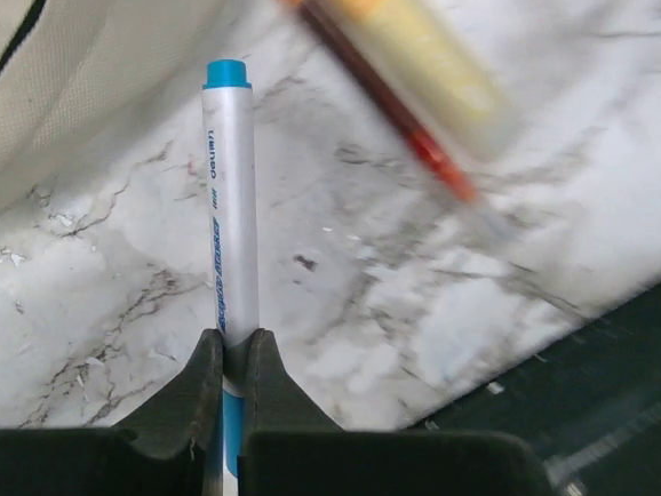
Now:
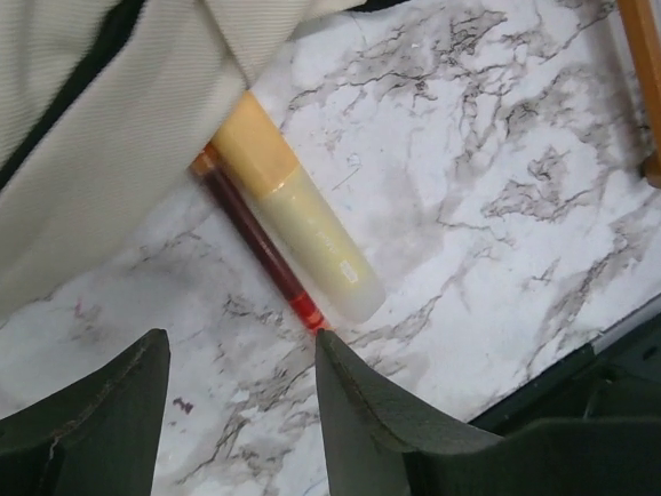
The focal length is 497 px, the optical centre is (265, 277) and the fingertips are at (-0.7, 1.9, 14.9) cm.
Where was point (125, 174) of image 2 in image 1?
out of view
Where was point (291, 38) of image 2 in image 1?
out of view
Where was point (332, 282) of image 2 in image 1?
[453, 115]
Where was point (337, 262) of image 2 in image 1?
[457, 87]
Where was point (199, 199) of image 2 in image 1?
[298, 38]
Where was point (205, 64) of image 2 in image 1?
out of view
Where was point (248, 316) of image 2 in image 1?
[364, 164]
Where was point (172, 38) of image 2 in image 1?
out of view
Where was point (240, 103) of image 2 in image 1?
out of view
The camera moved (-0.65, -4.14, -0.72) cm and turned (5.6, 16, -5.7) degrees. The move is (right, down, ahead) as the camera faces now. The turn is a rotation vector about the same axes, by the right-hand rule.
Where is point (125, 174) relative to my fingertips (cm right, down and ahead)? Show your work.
Same point in image 1: out of view, so can't triangulate
Estimated depth ~ 14.5 cm
Right of the camera = (x - centre x) * depth / focal length = (125 - 265) * 14.5 / 497 = -4.1 cm
Down from the camera = (y - centre y) * depth / focal length = (174 - 277) * 14.5 / 497 = -3.0 cm
Offset = (right, down, depth) - fingertips = (-4.1, -3.0, 14.5) - (-0.7, 1.9, 14.9) = (-3.4, -4.9, -0.4) cm
Is that point where the fingertips would close? no
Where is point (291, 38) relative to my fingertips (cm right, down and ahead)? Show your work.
Same point in image 1: out of view, so can't triangulate
Estimated depth ~ 20.6 cm
Right of the camera = (x - centre x) * depth / focal length = (291 - 265) * 20.6 / 497 = 1.1 cm
Down from the camera = (y - centre y) * depth / focal length = (38 - 277) * 20.6 / 497 = -9.9 cm
Offset = (right, down, depth) - fingertips = (1.1, -9.9, 20.6) - (-0.7, 1.9, 14.9) = (1.8, -11.8, 5.7) cm
Is that point where the fingertips would close? no
